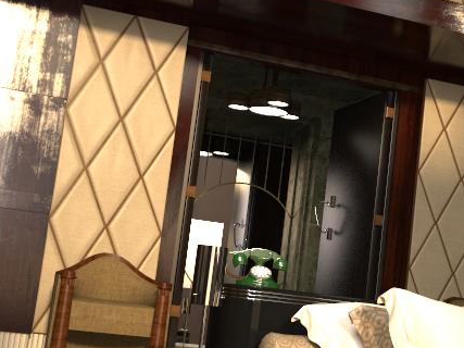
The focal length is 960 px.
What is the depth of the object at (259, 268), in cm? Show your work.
Edge pixels: (232, 263), (286, 263)
Real span ≈ 18.2 cm
Span in pixels = 286 - 232 = 54 px
Depth = focal length · real span / span in pixels = 960 · 18.2 / 54 = 323.6 cm
